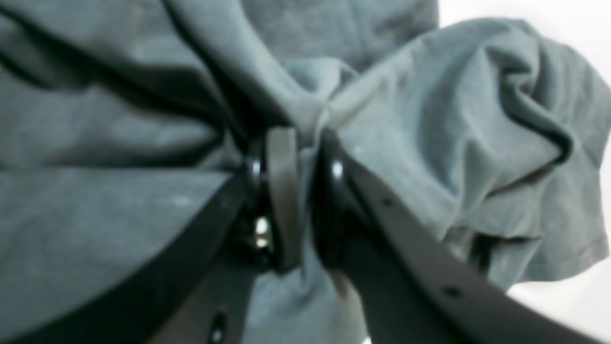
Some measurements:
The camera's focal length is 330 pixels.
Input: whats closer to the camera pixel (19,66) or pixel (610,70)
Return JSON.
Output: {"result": "pixel (19,66)"}
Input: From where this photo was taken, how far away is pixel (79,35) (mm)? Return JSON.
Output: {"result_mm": 109}
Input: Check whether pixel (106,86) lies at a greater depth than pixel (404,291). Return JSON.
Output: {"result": true}
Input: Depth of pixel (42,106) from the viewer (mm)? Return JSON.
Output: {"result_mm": 116}
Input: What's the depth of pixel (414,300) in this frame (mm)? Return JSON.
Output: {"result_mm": 57}
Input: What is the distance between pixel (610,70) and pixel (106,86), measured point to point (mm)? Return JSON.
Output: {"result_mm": 318}
